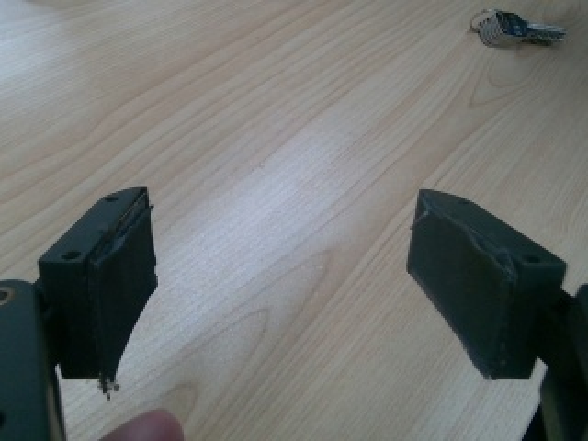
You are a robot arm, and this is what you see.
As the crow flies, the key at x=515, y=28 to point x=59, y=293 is 32 centimetres.
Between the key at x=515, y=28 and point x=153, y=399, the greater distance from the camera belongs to the key at x=515, y=28.
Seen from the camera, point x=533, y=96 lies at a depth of 26 centimetres.
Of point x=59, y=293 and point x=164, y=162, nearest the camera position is point x=59, y=293.
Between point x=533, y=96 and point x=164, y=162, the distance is 23 centimetres.
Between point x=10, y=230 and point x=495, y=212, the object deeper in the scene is point x=495, y=212.
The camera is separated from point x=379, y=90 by 24 centimetres.
